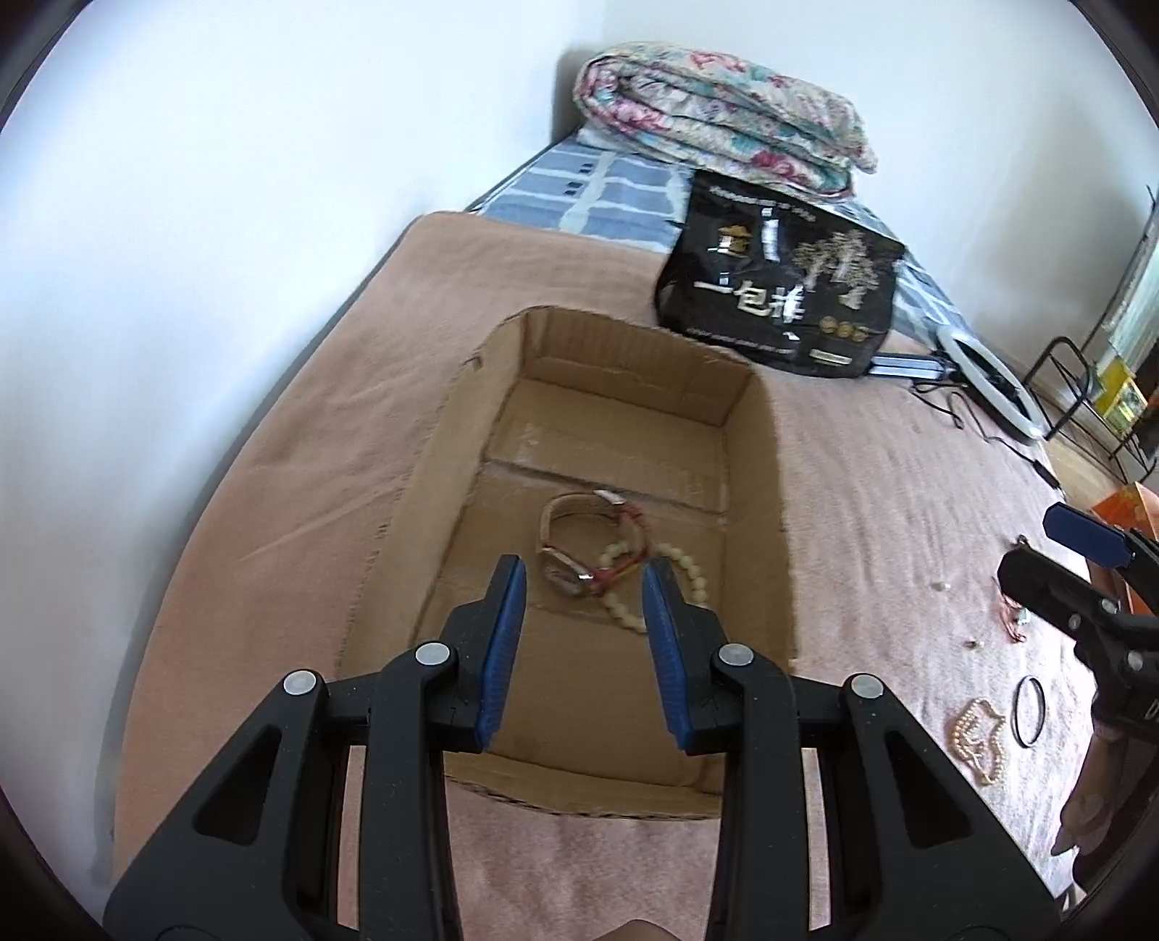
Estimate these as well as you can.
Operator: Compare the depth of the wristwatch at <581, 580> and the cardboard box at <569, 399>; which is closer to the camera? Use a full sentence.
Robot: Of the wristwatch at <581, 580> and the cardboard box at <569, 399>, the shallower in depth is the wristwatch.
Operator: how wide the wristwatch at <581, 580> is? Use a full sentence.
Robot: The real width of the wristwatch at <581, 580> is roughly 0.060m.
